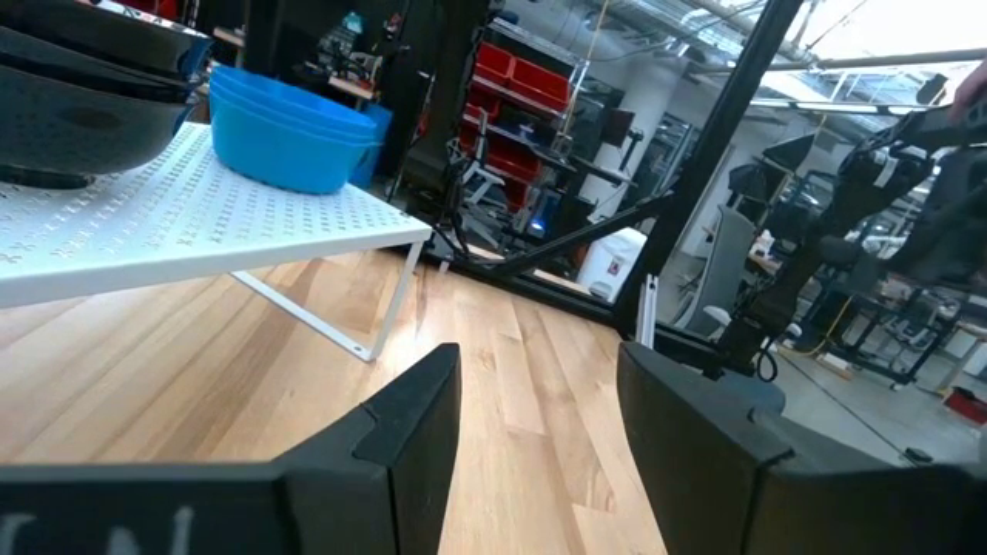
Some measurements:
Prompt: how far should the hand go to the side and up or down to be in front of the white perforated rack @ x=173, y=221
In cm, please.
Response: The end effector points straight at the white perforated rack after shifting 17.1 cm left and 0.0 cm up.

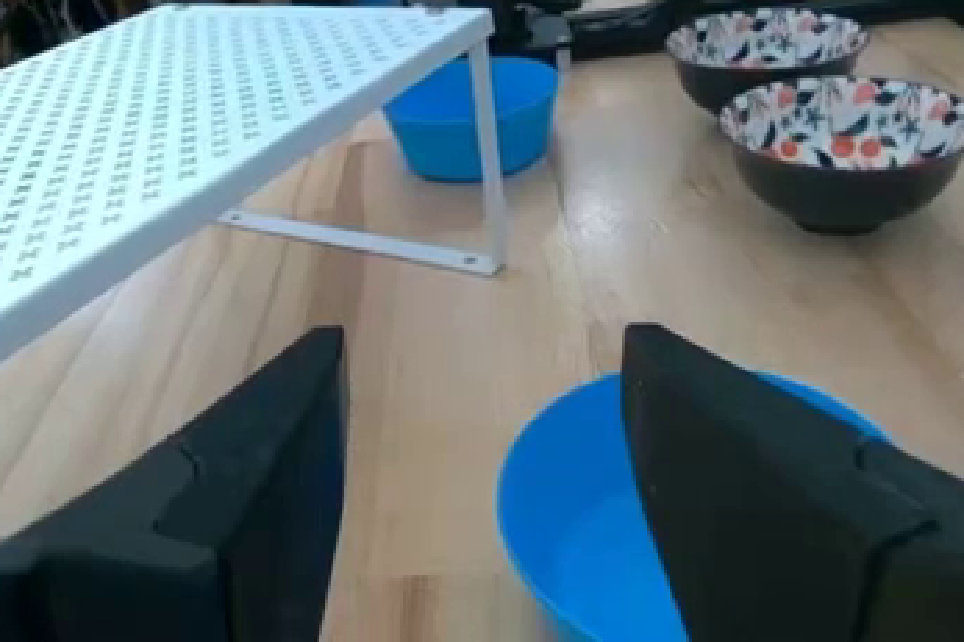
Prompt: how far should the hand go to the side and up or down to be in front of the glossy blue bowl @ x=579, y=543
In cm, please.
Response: The end effector points straight at the glossy blue bowl @ x=579, y=543 after shifting 4.5 cm right and 14.6 cm down.

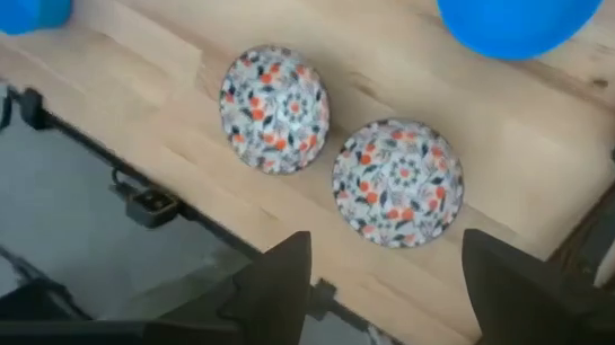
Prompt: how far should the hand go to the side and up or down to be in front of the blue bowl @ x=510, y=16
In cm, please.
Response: The end effector points straight at the blue bowl @ x=510, y=16 after shifting 12.0 cm right and 8.0 cm up.

